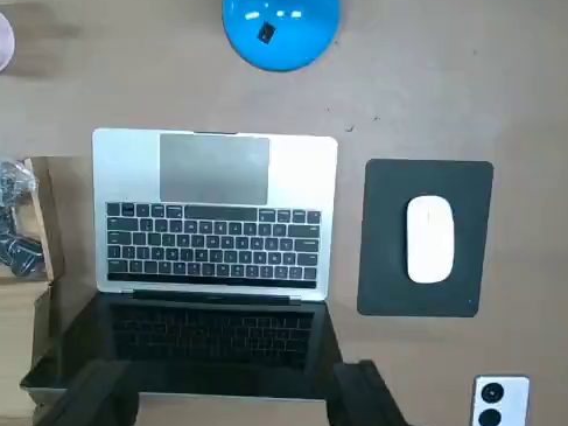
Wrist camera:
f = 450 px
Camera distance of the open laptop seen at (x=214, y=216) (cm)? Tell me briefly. Roughly 57.4 centimetres.
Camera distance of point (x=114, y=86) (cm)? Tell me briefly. Roughly 55.2 centimetres.
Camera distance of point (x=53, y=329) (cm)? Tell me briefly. Roughly 59.0 centimetres.
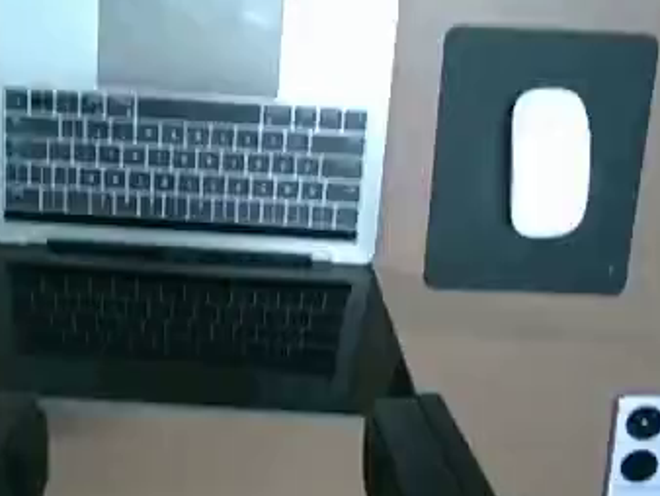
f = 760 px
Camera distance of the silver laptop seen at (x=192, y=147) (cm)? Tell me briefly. Roughly 56.4 centimetres.
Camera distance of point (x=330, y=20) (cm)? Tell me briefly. Roughly 54.7 centimetres.
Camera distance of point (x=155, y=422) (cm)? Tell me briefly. Roughly 63.0 centimetres.
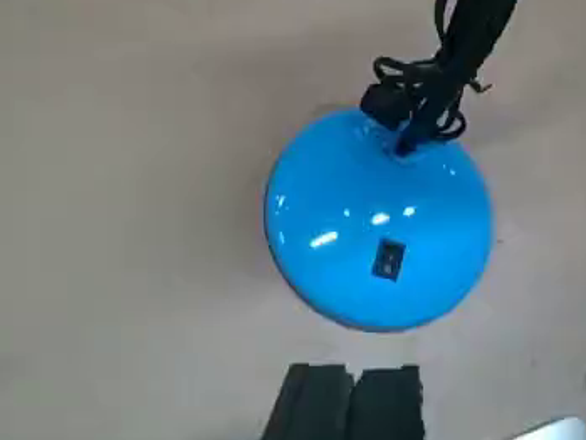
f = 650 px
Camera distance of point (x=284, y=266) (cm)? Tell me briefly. Roughly 36.8 centimetres.
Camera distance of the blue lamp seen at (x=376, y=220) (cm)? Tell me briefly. Roughly 38.5 centimetres.
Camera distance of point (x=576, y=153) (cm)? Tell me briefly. Roughly 42.9 centimetres.
